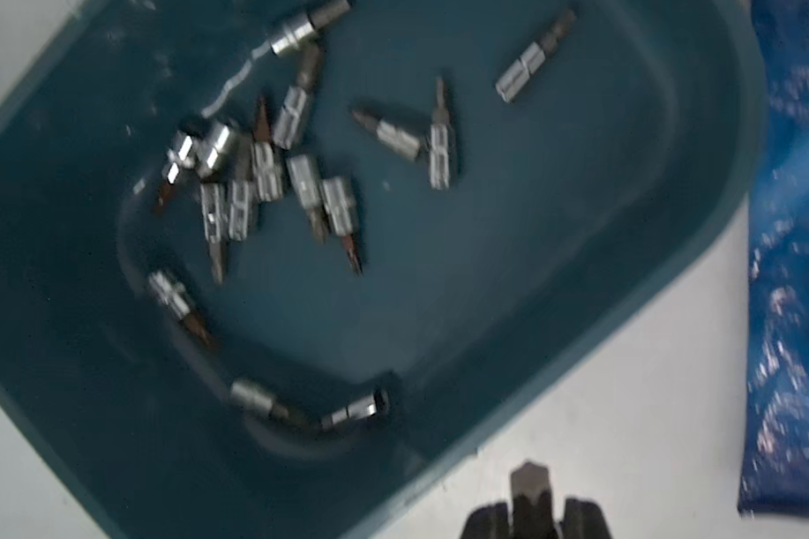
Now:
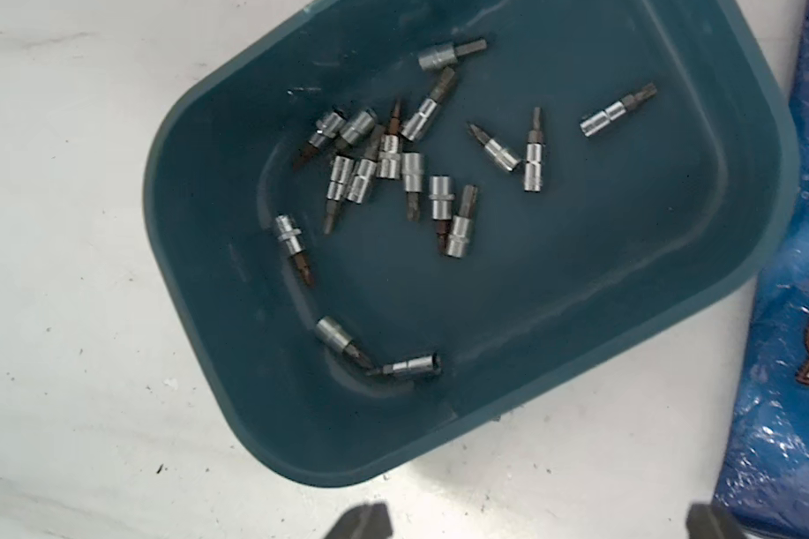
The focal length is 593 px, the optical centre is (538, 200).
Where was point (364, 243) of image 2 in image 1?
[268, 280]
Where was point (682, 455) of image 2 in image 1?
[695, 444]
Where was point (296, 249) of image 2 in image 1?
[184, 309]
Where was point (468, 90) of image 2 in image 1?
[341, 67]
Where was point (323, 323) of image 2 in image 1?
[237, 387]
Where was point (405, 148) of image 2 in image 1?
[285, 155]
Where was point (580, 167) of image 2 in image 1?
[501, 136]
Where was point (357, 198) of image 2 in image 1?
[240, 232]
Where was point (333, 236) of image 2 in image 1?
[228, 282]
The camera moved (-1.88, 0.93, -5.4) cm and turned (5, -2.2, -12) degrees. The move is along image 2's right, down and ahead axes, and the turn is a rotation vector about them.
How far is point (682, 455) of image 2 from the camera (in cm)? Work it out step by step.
Match in image 1: (695, 444)
Lens distortion: small, but non-square pixels can throw off triangulation
Estimated depth: about 27.3 cm
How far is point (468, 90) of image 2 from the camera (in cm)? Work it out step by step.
Match in image 1: (341, 67)
Lens distortion: small, but non-square pixels can throw off triangulation
Estimated depth: about 28.8 cm
